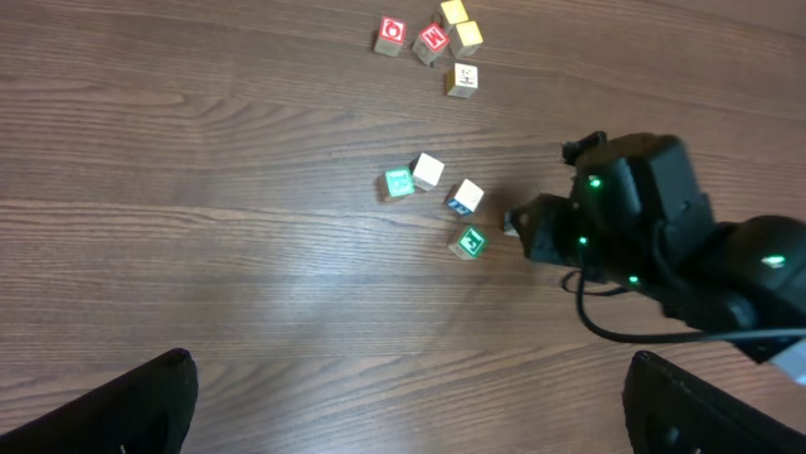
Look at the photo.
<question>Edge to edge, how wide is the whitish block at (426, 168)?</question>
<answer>My estimate is 1.4 inches.</answer>
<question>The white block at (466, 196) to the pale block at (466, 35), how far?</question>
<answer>About 8.2 inches apart.</answer>
